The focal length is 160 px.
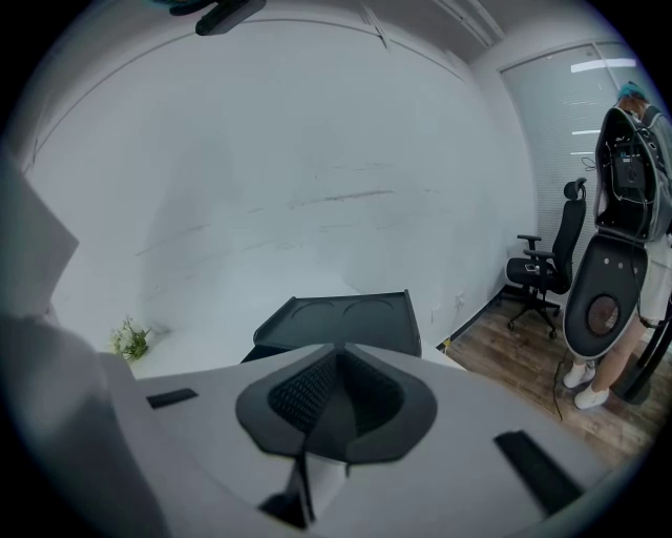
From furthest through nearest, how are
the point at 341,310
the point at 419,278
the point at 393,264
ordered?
1. the point at 419,278
2. the point at 393,264
3. the point at 341,310

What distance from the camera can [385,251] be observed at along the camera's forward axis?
63.0cm

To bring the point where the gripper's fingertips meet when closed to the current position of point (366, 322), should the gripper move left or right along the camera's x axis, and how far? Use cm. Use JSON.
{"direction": "right", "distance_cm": 4.7}

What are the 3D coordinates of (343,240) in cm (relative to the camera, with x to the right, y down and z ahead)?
(2.1, -9.4, 55.6)

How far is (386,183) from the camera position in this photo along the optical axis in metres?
0.571

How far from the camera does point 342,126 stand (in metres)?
0.465

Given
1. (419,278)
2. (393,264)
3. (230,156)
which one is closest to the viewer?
(230,156)

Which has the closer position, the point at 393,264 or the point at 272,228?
the point at 272,228

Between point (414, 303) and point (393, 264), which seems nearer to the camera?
point (393, 264)

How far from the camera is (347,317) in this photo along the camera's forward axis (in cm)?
23.5

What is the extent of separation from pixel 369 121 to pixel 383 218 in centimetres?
40.1

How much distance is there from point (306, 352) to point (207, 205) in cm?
52.5

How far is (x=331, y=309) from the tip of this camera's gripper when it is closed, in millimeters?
172

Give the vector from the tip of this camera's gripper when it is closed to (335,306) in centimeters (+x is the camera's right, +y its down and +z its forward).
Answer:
(0.2, 1.9, 17.8)

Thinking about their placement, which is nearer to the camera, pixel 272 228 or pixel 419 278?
pixel 272 228

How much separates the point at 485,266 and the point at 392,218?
3.626ft

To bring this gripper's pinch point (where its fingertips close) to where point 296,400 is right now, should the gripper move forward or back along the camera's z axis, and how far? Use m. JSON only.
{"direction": "back", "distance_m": 0.042}

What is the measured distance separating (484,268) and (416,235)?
0.932 metres

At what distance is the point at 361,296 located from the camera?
11.48 inches

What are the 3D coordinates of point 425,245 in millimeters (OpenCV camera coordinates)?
(425, -103, 708)

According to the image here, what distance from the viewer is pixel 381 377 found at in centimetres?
6.8

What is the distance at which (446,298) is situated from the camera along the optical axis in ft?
2.870

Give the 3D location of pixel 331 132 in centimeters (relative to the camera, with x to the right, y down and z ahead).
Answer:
(-2.4, -46.8, 45.8)

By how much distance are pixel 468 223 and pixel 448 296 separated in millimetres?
490

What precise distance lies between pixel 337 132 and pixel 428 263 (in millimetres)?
707

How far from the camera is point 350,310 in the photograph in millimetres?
254

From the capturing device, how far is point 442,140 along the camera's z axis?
636 millimetres
